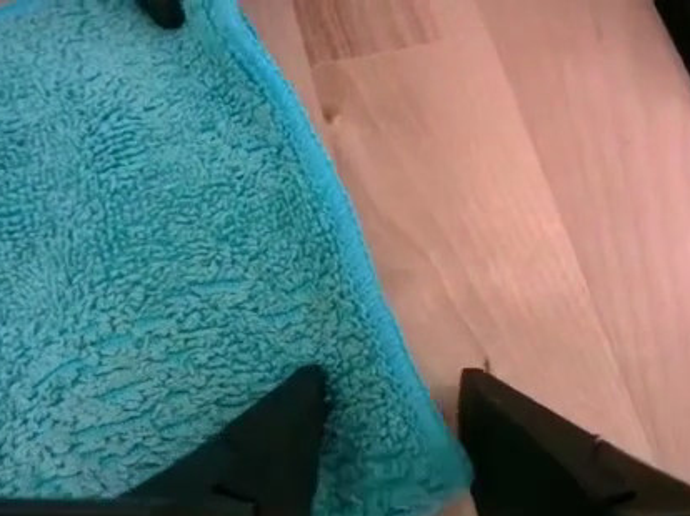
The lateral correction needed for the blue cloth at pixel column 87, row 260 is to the left.
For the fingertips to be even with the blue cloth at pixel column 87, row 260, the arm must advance 0.7 cm.
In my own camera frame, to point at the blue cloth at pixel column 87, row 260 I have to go up.
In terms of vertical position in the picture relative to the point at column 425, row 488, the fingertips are further up.
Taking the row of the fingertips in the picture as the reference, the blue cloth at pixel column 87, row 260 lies above it.
